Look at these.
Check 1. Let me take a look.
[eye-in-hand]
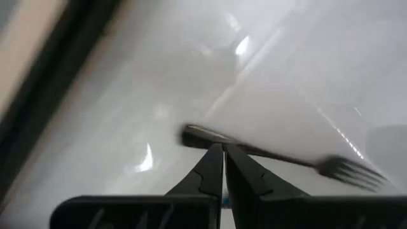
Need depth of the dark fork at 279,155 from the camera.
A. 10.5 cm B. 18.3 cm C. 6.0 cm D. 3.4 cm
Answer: B.
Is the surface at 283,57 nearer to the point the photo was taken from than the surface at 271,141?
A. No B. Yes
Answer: B.
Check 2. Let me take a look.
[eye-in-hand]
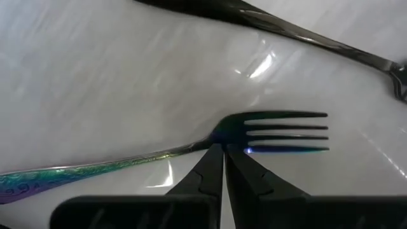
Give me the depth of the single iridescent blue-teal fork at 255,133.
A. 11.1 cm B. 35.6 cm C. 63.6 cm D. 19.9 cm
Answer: A.
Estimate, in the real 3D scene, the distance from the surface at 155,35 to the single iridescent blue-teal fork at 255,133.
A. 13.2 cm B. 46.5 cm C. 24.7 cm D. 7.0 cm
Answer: D.
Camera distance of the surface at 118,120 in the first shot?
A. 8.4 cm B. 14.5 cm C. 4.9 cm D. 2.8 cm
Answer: B.
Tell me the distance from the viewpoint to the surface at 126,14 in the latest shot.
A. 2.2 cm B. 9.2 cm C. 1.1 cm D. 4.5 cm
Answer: B.
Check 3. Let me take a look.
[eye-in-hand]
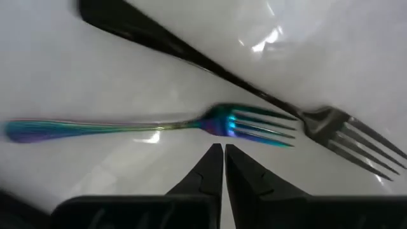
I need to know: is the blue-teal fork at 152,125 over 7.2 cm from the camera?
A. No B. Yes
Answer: B.
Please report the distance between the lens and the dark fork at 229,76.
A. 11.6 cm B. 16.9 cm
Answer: A.
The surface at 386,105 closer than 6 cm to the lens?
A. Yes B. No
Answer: B.
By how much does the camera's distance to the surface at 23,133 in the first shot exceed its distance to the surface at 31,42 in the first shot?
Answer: 2.0 cm.
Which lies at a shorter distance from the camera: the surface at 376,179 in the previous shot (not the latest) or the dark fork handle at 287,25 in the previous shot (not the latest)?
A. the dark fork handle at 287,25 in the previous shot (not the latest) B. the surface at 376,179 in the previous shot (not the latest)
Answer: A.
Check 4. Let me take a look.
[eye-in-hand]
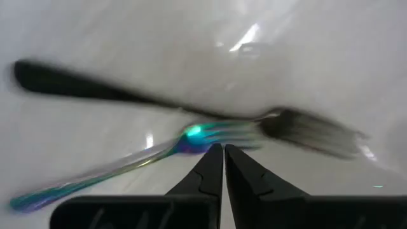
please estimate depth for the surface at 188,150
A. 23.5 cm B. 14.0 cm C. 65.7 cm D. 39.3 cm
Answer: B.
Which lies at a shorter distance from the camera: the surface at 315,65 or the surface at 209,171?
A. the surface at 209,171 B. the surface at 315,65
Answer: A.
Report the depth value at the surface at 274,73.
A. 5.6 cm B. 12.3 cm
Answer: B.
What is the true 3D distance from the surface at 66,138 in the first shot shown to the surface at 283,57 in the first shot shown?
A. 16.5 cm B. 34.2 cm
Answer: A.
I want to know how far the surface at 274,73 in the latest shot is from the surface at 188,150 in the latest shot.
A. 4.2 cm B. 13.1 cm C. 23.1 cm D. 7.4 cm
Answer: D.
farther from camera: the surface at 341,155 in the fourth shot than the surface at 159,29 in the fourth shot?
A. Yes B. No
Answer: A.
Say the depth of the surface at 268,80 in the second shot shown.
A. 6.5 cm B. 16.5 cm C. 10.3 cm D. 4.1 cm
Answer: C.
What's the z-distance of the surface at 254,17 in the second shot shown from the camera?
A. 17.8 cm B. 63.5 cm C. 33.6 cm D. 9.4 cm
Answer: D.
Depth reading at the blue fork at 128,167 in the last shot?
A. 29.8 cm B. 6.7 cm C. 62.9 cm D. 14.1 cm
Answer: D.
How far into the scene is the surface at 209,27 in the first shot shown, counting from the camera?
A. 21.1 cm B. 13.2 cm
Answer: B.
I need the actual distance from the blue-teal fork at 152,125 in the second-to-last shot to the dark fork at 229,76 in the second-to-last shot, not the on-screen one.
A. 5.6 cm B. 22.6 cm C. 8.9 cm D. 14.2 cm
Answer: A.
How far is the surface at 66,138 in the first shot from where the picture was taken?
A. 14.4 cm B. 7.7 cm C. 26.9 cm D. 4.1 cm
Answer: A.
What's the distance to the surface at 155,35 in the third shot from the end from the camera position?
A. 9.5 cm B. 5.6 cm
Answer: A.
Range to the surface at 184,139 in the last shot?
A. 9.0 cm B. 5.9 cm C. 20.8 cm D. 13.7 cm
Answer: D.
